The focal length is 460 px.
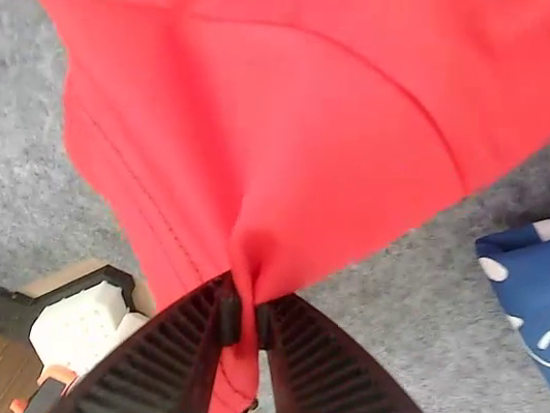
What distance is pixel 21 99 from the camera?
185 millimetres

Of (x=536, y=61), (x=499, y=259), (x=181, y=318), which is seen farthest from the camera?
(x=499, y=259)

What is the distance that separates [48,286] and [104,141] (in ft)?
0.393

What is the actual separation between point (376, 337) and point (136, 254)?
12.4 cm

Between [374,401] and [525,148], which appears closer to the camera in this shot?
[374,401]

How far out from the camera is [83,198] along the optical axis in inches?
8.21

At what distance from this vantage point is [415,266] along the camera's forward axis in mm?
202

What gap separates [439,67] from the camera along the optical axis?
0.446 ft

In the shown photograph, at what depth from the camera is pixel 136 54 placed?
0.150m

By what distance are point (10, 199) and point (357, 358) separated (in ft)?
0.606

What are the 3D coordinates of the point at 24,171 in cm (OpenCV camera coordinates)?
(-10.9, -1.5, 20.5)

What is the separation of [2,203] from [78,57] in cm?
9.9

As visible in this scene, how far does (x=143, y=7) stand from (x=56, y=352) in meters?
0.186

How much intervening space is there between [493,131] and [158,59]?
108mm

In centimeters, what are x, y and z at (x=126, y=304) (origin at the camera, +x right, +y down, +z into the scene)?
(-7.7, 5.1, 24.4)

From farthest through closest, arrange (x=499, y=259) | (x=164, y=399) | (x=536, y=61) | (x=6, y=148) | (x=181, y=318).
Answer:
(x=6, y=148) → (x=499, y=259) → (x=536, y=61) → (x=181, y=318) → (x=164, y=399)

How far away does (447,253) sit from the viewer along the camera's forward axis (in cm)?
19.6

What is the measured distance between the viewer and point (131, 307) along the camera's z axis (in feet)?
0.817

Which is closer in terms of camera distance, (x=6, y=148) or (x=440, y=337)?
(x=6, y=148)

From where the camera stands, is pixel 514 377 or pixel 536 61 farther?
pixel 514 377

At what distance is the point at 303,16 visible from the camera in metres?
0.141

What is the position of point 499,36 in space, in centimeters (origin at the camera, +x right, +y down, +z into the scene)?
(6.4, -4.8, 13.3)

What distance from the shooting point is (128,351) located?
0.097m
